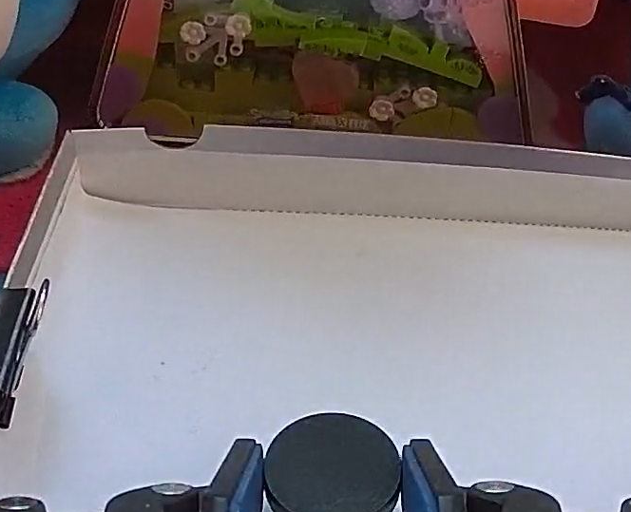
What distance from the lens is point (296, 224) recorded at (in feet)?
0.844

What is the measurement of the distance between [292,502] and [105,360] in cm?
8.6

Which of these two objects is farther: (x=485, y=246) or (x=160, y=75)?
(x=160, y=75)

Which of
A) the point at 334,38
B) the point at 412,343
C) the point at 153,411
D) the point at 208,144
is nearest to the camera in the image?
the point at 153,411

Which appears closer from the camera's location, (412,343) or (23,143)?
(412,343)

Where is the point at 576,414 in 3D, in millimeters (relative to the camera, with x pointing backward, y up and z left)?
(-209, -50, -82)

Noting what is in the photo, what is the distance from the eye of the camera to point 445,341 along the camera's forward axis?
0.226 metres

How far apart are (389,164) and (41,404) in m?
0.142

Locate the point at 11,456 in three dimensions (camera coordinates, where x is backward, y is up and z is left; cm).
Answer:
(-17.5, -5.4, 8.3)

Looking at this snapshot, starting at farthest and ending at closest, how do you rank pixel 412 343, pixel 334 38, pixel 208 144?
pixel 334 38 → pixel 208 144 → pixel 412 343

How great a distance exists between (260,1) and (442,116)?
0.287 feet

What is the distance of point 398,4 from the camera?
26.1 cm

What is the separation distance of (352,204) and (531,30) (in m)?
0.114

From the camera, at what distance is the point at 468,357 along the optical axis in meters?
0.222

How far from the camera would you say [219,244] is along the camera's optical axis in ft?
0.810

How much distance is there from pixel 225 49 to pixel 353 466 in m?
0.183

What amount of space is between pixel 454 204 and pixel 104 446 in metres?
0.152

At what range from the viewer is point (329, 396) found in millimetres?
208

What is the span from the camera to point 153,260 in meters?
0.239

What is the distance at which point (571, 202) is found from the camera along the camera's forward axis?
26.2 cm

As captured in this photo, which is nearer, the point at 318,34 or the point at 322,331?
the point at 322,331

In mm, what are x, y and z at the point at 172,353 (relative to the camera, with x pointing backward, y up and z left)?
(-213, -30, 44)

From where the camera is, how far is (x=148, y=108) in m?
0.290
